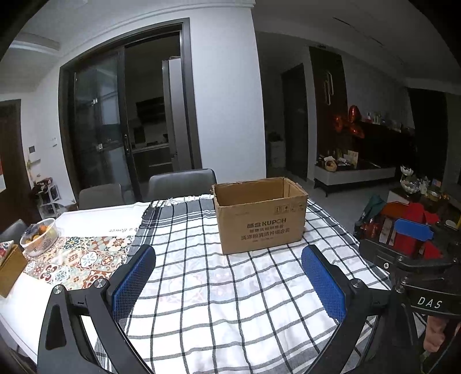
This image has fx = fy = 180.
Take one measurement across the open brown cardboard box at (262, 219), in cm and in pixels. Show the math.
Real size ≈ 20.8 cm
Opposite edges: (257, 179), (267, 248)
Apparent size = √((267 − 257)² + (248 − 179)²) = 70 px
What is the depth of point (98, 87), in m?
1.20
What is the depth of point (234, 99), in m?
1.38
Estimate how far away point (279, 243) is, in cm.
47.1
